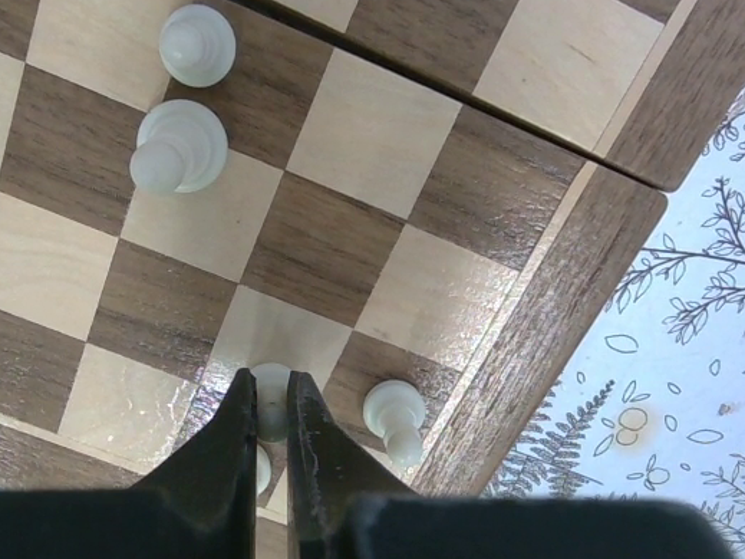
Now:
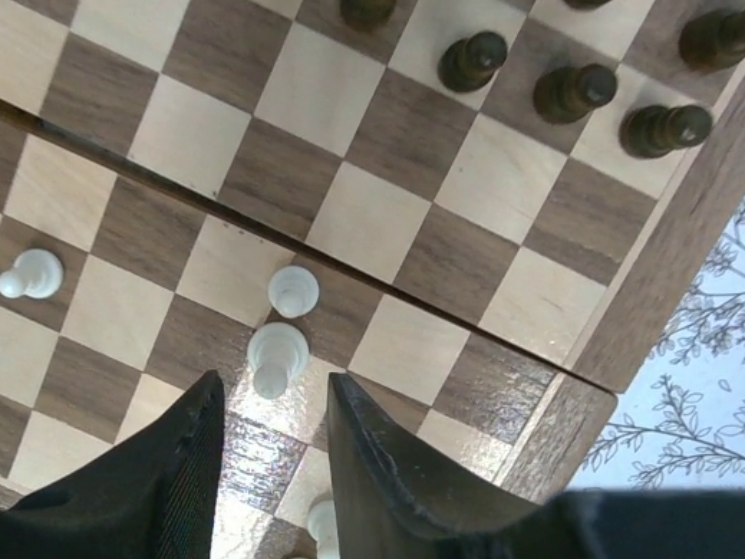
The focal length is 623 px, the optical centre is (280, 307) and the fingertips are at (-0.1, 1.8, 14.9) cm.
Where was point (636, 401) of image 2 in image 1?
[681, 216]
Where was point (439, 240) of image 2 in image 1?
out of view
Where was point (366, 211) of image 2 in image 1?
out of view
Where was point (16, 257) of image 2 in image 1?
out of view
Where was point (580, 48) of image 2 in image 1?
out of view
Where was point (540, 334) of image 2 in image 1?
[563, 103]
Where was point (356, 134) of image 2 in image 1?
out of view
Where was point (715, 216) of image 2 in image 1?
out of view
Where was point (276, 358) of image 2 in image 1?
[179, 152]
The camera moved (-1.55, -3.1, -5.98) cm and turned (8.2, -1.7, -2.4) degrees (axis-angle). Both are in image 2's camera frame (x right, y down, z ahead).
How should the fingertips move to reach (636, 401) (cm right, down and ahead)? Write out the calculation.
Match in image 1: (681, 216)
Lens distortion: small
With the camera's turn undone = (681, 216) rotated by (-8.2, 1.7, 2.4) degrees = (706, 322)
Shift in y = 322 - 401 = -79 px
Pixels from centre = 322 - 307 = 15 px
Depth = (focal length · move down - pixels from centre · move ahead) / shift = (623 · (-3.1) - 15 · (-5.98)) / (-79) = (-1931.3 - (-89.7)) / (-79) = -1841.6 / (-79) = 23.3 cm
Right of the camera ≈ 13.5 cm
Down from the camera ≈ 3.6 cm
Offset = (right, down, depth) - fingertips = (13.5, 3.6, 23.3) - (-0.1, 1.8, 14.9) = (13.6, 1.8, 8.4) cm
Is that point where the fingertips would close? no
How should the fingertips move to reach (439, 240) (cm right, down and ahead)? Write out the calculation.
Match in image 1: out of view, so can't triangulate
Estimated depth ≈ 19.4 cm
Right of the camera = (x - centre x) · depth / focal length = (439 - 280) · 19.4 / 623 = 5.0 cm
Down from the camera = (y - centre y) · depth / focal length = (240 - 307) · 19.4 / 623 = -2.1 cm
Offset = (right, down, depth) - fingertips = (5.0, -2.1, 19.4) - (-0.1, 1.8, 14.9) = (5.1, -3.9, 4.5) cm
Is that point where the fingertips would close? no
